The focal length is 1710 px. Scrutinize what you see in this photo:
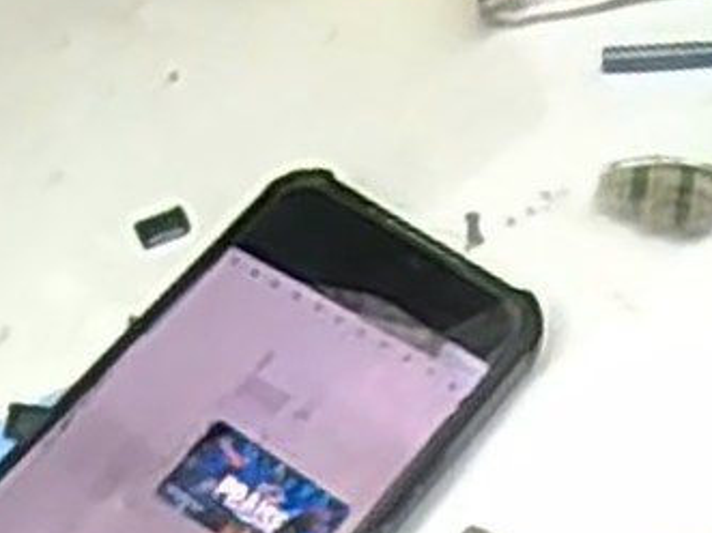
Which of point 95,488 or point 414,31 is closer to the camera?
point 95,488

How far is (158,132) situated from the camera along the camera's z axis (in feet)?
1.47

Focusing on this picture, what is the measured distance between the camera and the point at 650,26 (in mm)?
443

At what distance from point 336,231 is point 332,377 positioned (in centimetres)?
3.9

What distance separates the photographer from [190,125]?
0.45m

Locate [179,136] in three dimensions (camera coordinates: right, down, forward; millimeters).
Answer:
(-44, -33, 447)

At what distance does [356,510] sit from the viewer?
0.37 meters

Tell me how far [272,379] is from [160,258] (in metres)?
0.06

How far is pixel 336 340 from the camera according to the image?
1.289 ft

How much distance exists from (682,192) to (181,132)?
5.16 inches

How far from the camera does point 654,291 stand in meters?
0.40

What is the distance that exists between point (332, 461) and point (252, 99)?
116 mm

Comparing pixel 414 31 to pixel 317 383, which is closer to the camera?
pixel 317 383

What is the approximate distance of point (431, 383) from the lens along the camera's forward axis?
0.38 m

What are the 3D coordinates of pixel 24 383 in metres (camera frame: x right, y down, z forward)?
(-0.077, 0.028, 0.414)

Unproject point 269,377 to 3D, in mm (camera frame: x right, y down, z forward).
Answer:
(-19, 25, 390)

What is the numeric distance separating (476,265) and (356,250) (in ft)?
0.10

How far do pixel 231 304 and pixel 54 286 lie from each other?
0.170 ft

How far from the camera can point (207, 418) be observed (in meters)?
0.39

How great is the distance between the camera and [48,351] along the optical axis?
0.42 metres
